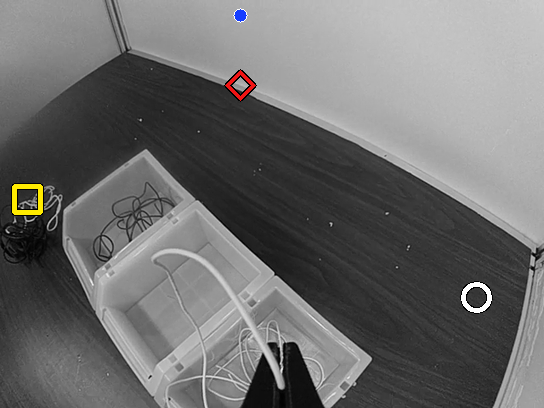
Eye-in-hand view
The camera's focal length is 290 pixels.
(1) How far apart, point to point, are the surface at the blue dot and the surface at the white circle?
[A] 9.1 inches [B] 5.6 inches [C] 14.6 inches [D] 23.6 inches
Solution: D
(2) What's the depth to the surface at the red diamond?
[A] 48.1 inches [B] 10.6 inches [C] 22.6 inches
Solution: C
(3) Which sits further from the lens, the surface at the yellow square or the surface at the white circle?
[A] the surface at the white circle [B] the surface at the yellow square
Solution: B
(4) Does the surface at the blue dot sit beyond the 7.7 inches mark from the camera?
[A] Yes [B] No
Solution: A
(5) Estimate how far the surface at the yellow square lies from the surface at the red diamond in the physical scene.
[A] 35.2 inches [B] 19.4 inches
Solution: B
